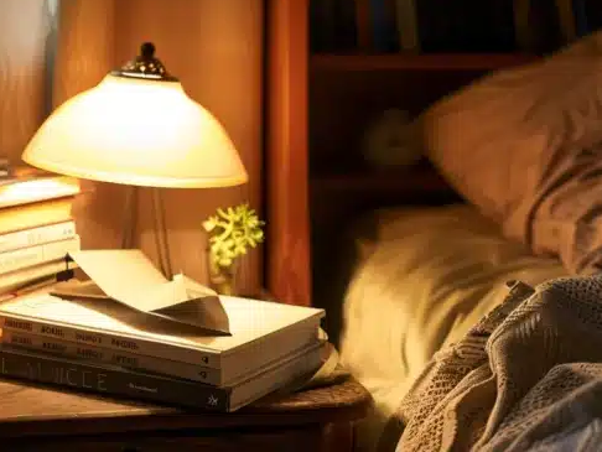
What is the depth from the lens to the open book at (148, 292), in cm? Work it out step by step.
Edges: (68, 254), (229, 323)
Real size parallel to the image plane ≈ 17.8 cm
Apparent size = √((229 - 68)² + (323 - 254)²) = 175 px
Focal length ≈ 1280 px
Distance = focal length × real size / apparent size = 1280 × 17.8 / 175 = 130.2 cm
